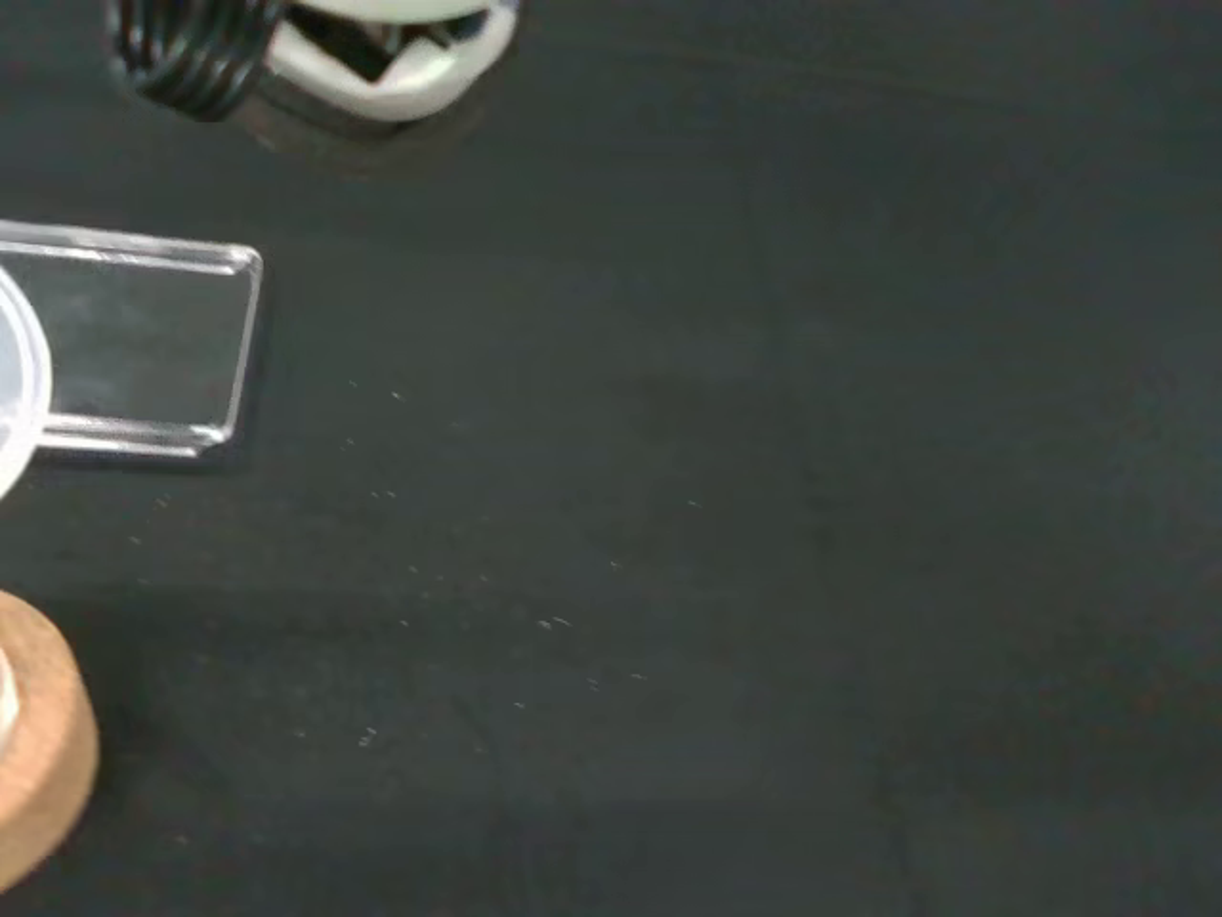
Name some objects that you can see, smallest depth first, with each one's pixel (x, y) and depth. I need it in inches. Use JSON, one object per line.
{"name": "clear round plastic lid", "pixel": [25, 360], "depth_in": 8.2}
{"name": "brown tape roll", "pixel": [50, 749], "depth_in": 11.2}
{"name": "clear plastic tray", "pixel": [149, 339], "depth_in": 16.2}

